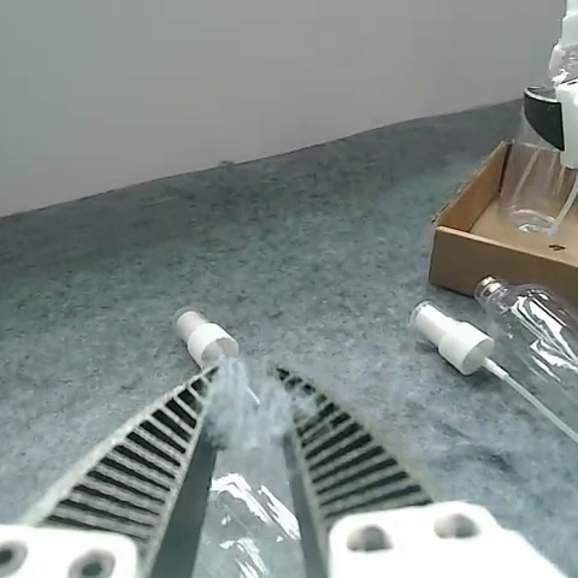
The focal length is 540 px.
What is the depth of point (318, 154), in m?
0.505
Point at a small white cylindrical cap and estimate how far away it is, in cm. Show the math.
Location: (461, 343)
Endpoints: (415, 310), (483, 360)
Span in pixels = √((483 - 415)² + (360 - 310)²) = 84 px
True span ≈ 4.5 cm
Distance = focal length × true span / span in pixels = 540 × 4.5 / 84 = 28.9 cm
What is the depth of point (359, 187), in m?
0.452
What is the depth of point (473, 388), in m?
0.273
